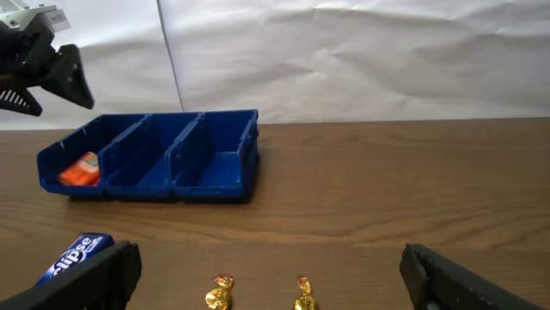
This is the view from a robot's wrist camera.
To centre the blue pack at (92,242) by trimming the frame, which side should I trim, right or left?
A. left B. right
B. right
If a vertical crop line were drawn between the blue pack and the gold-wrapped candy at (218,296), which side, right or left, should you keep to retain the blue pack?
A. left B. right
A. left
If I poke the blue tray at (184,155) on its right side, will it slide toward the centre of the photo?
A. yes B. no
B. no
